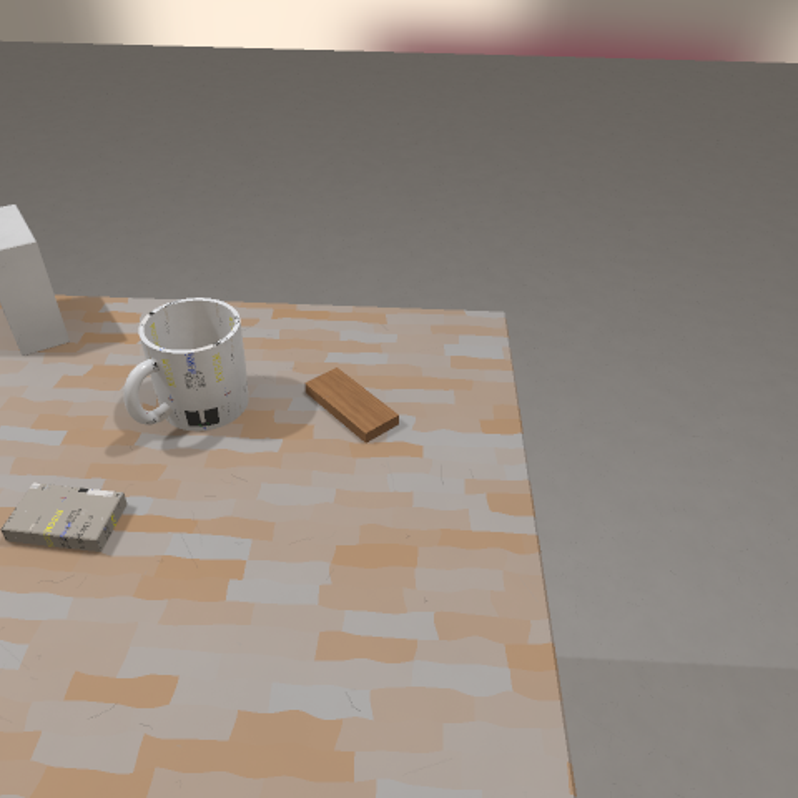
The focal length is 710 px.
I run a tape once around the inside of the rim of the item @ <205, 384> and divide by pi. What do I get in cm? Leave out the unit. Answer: 6.5
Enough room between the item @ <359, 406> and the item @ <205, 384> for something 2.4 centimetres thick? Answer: Yes.
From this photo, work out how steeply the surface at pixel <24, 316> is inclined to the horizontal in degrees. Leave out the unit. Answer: 90
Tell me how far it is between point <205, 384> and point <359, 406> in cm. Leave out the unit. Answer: 11.7
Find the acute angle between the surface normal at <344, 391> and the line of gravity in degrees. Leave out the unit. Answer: 0
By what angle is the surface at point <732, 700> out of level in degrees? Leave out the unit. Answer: 0
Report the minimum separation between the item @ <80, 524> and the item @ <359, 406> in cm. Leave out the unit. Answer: 16.2
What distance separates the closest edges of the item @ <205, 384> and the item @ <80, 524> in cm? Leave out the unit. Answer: 5.6
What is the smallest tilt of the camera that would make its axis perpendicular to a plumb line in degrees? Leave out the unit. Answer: 40
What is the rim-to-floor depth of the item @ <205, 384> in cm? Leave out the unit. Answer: 6.9
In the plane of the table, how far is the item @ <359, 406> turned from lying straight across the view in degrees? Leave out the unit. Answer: 49
